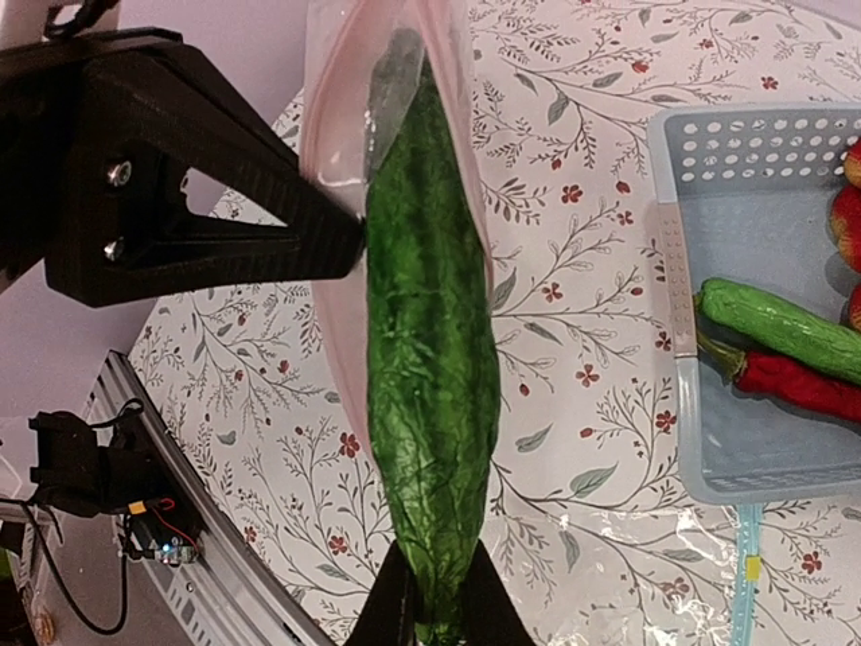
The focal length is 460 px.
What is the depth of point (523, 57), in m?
0.387
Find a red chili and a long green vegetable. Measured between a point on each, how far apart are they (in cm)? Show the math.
Red chili: at (758, 373), depth ≈ 21.4 cm
Long green vegetable: at (435, 397), depth ≈ 8.0 cm
Gap across the image ≈ 18.5 cm
Depth gap = 21.4 - 8.0 = 13.4 cm
Total distance = √(gap across the image² + depth gap²) = √(18.5² + 13.4²) = 22.8 cm
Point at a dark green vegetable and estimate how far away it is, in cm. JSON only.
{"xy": [755, 312], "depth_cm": 21.3}
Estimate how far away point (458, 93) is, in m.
0.101
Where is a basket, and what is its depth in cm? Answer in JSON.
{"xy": [748, 175], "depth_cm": 24.7}
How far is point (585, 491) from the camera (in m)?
0.254
